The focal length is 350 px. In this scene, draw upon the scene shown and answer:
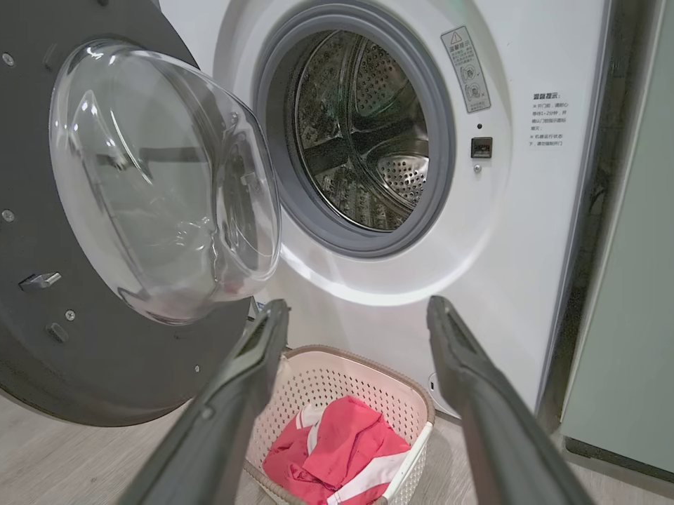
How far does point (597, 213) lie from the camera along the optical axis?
1.156 ft

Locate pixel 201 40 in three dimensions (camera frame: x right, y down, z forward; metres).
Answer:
(-0.207, -0.324, 0.524)

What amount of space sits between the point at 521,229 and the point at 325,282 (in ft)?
1.184

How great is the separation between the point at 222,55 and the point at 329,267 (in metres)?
0.381

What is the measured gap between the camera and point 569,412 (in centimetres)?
45.0

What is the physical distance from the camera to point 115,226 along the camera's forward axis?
29.4 cm

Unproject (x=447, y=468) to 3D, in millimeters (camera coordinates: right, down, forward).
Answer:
(180, 355, 544)

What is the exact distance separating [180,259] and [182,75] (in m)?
0.182

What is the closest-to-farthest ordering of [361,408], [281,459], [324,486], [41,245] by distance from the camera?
[41,245], [324,486], [281,459], [361,408]

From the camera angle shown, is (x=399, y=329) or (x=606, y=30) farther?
(x=399, y=329)

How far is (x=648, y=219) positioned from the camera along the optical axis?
0.984 ft

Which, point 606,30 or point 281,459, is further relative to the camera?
point 281,459

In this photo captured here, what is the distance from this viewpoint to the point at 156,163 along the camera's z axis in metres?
0.314

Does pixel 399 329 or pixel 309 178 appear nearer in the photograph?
pixel 399 329

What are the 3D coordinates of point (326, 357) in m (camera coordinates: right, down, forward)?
(-0.019, 0.196, 0.633)

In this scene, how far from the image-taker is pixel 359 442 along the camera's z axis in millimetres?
526

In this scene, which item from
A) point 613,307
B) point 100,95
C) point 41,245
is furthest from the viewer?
point 613,307

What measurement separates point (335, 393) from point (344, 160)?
1.631 feet

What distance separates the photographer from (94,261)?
28.7 centimetres

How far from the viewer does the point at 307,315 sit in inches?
28.12

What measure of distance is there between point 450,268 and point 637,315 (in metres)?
0.211

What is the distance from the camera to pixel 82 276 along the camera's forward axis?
0.912 feet

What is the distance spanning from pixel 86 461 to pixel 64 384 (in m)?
0.604
